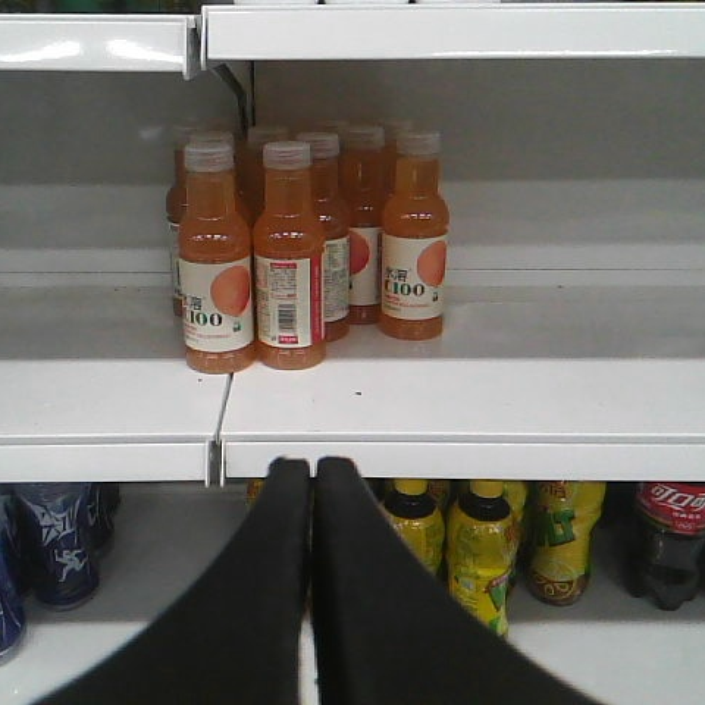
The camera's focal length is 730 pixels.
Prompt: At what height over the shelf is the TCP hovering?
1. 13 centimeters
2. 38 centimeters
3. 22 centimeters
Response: 3. 22 centimeters

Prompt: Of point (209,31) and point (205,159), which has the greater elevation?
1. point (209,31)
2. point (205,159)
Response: 1. point (209,31)

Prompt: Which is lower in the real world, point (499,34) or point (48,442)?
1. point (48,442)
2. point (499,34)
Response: 1. point (48,442)

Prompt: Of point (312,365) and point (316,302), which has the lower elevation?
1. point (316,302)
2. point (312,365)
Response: 2. point (312,365)

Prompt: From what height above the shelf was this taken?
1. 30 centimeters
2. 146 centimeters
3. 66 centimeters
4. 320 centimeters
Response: 1. 30 centimeters

